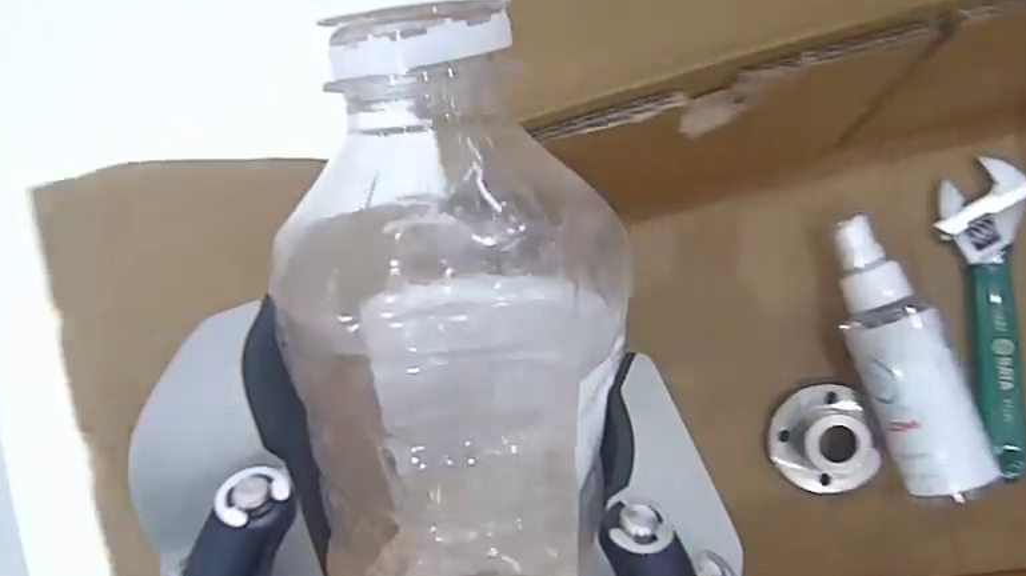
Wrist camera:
(1) width of the metal flange at (822, 451)? (in inches) Answer in JSON.
Solution: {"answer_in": 1.9}
(2) Distance of the metal flange at (822, 451) from the lens? (in inches) Answer in JSON.
Solution: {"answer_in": 12.3}
(3) How far apart, point to point, are the green-handled wrench at (991, 323) and the white spray bottle at (909, 379)? (in inches) Answer in JSON.
Solution: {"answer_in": 2.1}
(4) What distance separates the white spray bottle at (909, 379) from the camera? (in inches) Answer in JSON.
Solution: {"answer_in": 11.2}
